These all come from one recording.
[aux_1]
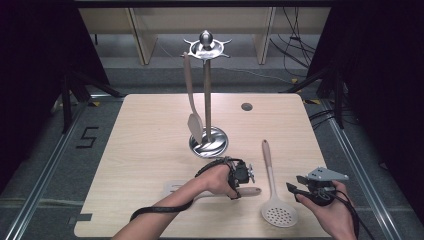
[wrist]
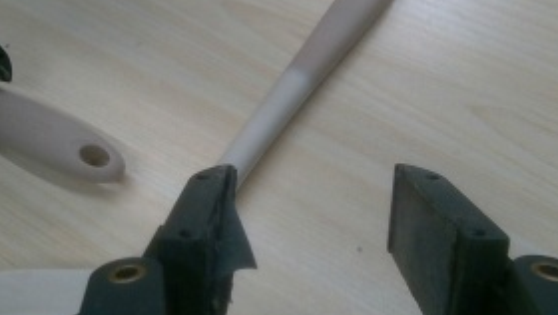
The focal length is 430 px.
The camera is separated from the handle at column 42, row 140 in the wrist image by 17.7 centimeters.
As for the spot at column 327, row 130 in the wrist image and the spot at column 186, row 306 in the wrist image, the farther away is the spot at column 327, row 130 in the wrist image.
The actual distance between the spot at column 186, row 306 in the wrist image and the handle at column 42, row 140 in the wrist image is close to 13.5 centimeters.
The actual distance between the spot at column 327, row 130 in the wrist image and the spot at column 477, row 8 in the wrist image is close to 12.2 centimeters.
